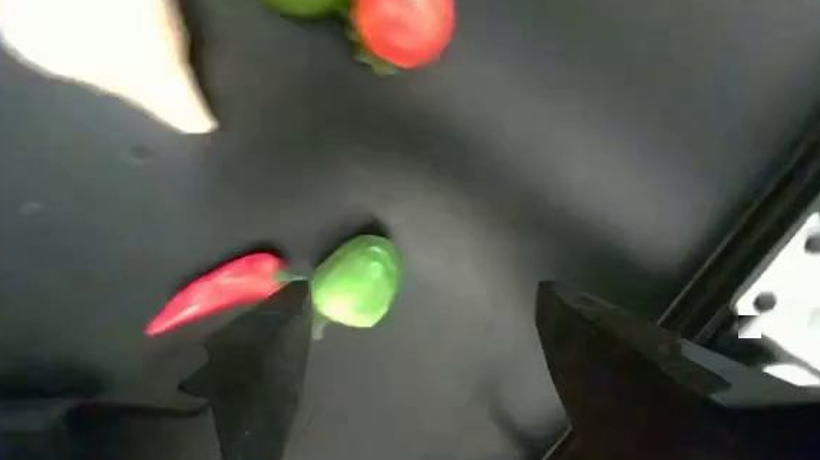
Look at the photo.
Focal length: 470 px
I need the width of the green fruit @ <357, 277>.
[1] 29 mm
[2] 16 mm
[1]
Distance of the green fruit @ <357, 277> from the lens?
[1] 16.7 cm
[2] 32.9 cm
[1]
